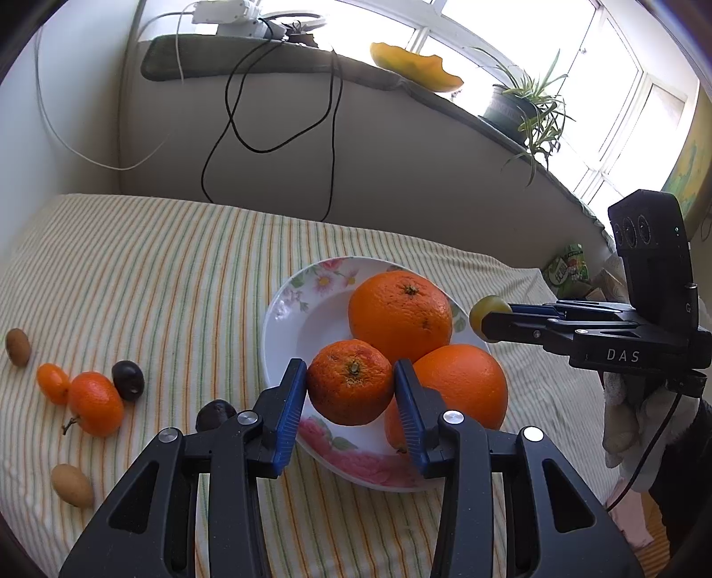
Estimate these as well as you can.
The fruit located at column 486, row 308 is how far from the surface at column 422, row 82, in meters? Roughly is fine. Answer in a sentence. They're about 0.41m apart.
How much distance lies between the dark plum located at column 128, row 379 and the floral plate located at column 285, row 311, point to point, in meters? Roughly is fine. Tell me briefly. Approximately 0.11m.
the striped cloth located at column 156, row 267 or the surface at column 254, row 239 nearer to camera
Tell me briefly. The striped cloth located at column 156, row 267, I think.
Which is closest to the camera between the mandarin located at column 352, row 381 and the fruit located at column 486, row 308? Tell me briefly. Going with the mandarin.
The surface at column 282, row 173 — depth, in meters? Roughly is fine. Tell me briefly. Roughly 0.43m.
Depth reading at the dark plum located at column 128, row 379, in meters? Roughly is fine. Answer in a sentence. It's roughly 0.11m from the lens.
